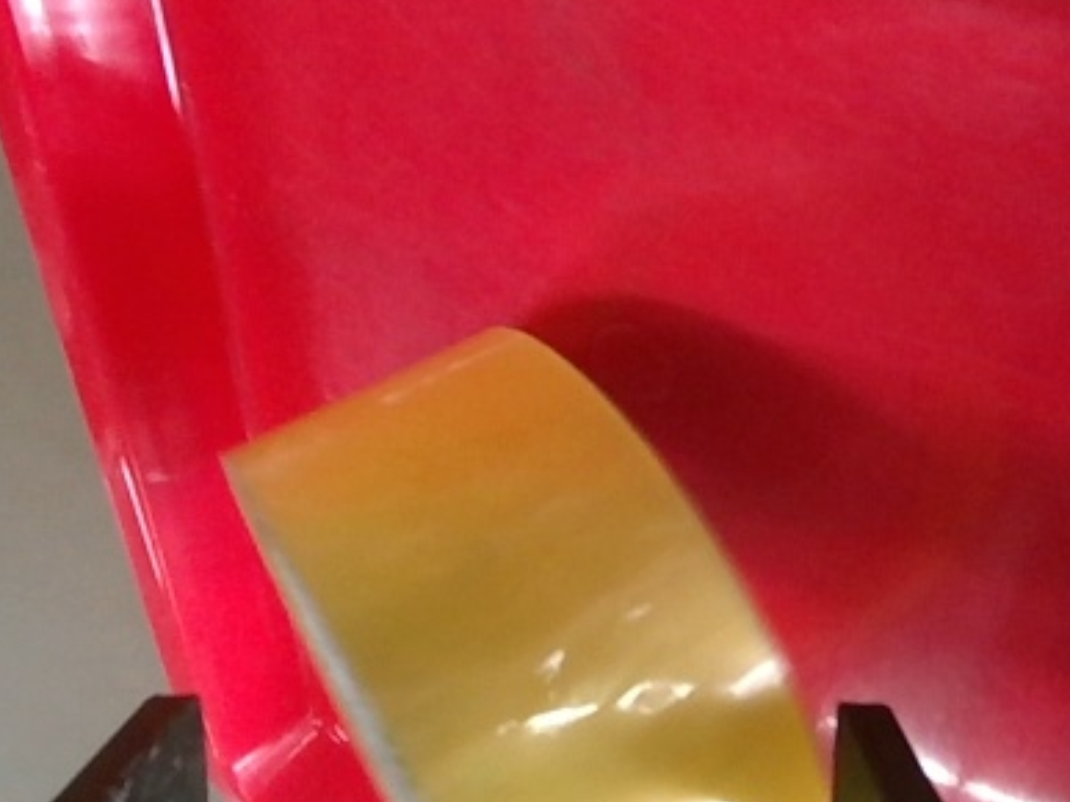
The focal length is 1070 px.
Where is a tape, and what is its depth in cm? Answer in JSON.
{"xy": [540, 640], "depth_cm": 14.3}
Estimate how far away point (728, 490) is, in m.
0.198
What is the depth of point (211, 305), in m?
0.252
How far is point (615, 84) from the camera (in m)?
0.170
